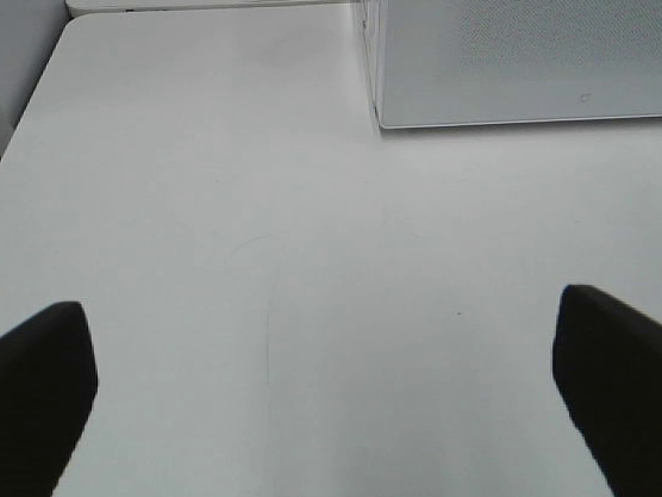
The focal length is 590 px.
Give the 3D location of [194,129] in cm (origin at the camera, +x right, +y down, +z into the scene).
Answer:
(-13.1, -11.5, 55.9)

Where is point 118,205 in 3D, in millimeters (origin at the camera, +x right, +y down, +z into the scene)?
(-182, -37, 501)

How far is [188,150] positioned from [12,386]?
47.0 cm

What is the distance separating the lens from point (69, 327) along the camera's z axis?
11.0 cm

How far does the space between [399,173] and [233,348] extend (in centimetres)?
21.1

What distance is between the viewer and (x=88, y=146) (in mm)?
548

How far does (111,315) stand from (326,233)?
17.4 centimetres

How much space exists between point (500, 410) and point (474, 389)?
0.020m

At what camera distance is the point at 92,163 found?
534 mm

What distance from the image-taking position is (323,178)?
0.515 meters

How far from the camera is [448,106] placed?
505 millimetres

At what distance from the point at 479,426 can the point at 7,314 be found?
343 millimetres

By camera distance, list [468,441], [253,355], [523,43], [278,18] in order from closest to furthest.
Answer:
[468,441], [253,355], [523,43], [278,18]

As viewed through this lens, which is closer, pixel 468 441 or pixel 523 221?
pixel 468 441

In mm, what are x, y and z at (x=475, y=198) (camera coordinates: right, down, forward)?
(122, -42, 494)

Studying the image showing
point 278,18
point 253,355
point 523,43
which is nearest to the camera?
point 253,355

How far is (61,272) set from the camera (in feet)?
1.511

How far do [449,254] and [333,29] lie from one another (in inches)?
13.01

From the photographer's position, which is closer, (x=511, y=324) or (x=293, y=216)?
(x=511, y=324)

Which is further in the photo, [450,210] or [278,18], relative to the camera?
[278,18]

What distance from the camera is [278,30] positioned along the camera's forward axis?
25.89 inches

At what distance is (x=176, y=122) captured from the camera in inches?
22.27

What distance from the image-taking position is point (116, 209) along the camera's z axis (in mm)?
500
